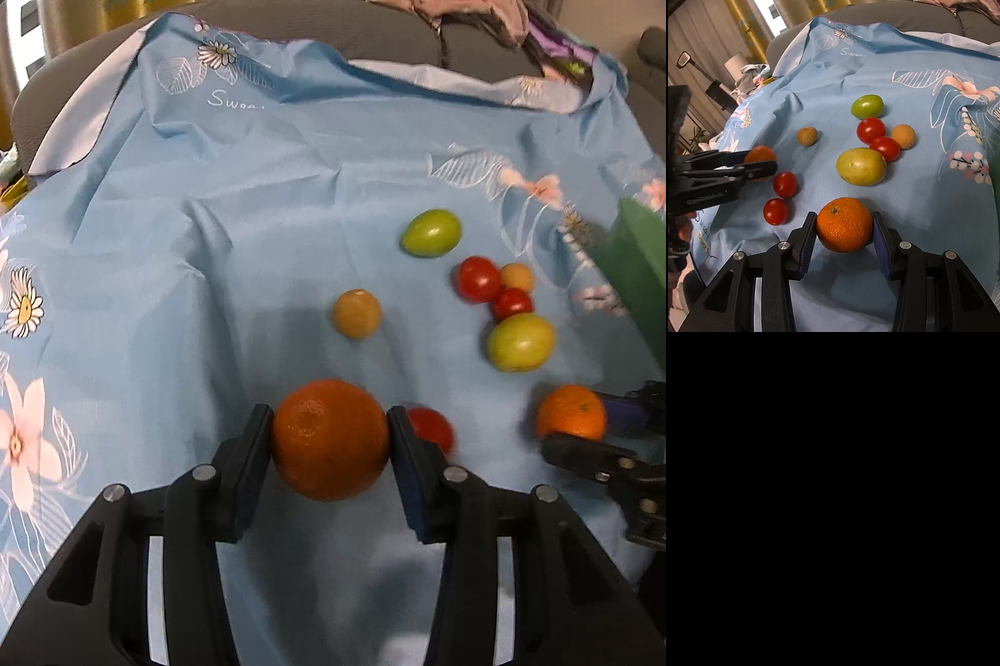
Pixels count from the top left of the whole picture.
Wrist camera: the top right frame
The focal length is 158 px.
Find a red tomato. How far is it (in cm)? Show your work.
Location: (884, 149)
Edge pixels: (875, 138), (899, 158)
Span in pixels = √((899 − 875)² + (158 − 138)²) = 31 px
Real span ≈ 2.9 cm
Depth = focal length × real span ÷ span in pixels = 158 × 2.9 ÷ 31 = 14.8 cm
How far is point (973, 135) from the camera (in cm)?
9.8
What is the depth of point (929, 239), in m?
0.096
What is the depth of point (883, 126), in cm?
15.8
